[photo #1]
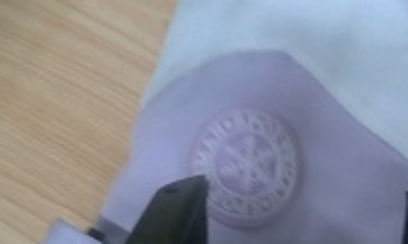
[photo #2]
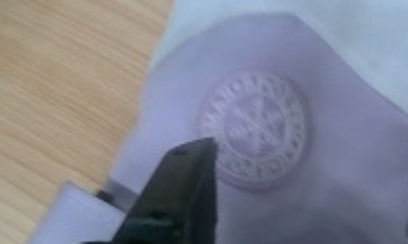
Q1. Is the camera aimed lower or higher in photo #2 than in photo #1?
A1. lower

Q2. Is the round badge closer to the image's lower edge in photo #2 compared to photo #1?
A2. no

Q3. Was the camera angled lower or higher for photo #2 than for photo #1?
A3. lower

